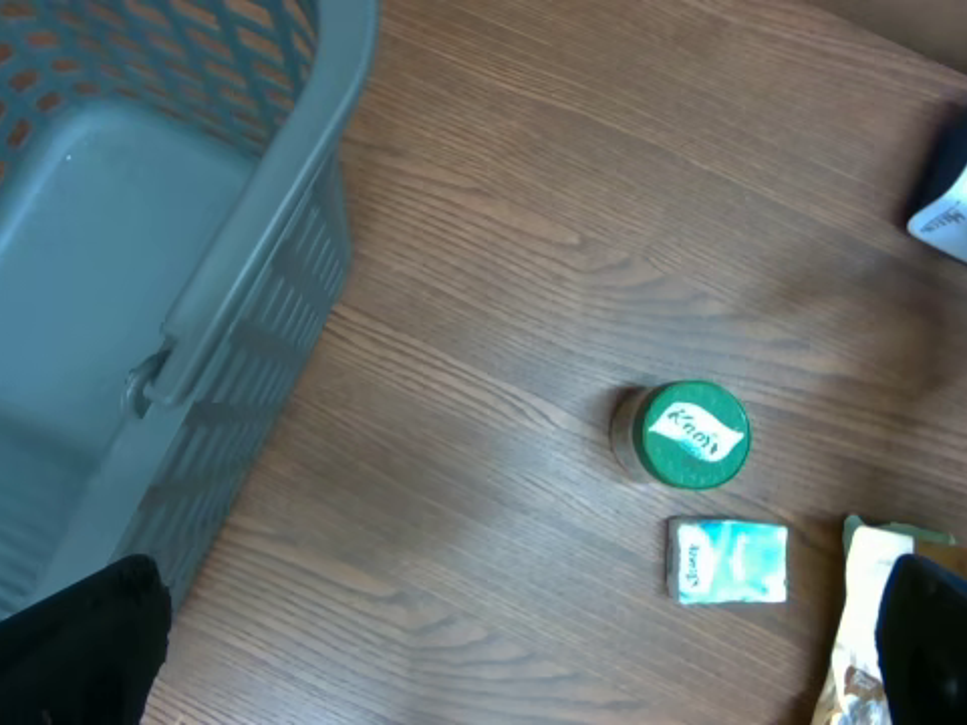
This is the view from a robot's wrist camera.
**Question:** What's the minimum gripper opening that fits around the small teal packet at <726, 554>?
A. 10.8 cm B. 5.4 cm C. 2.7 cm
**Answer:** B. 5.4 cm

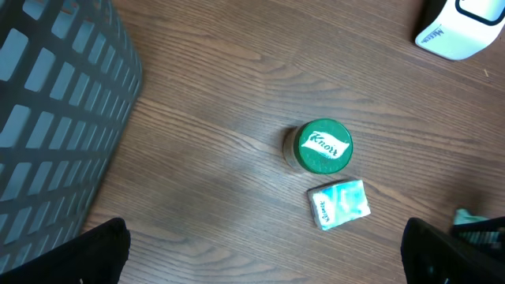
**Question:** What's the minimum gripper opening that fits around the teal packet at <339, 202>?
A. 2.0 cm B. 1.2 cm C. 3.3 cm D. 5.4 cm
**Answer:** D. 5.4 cm

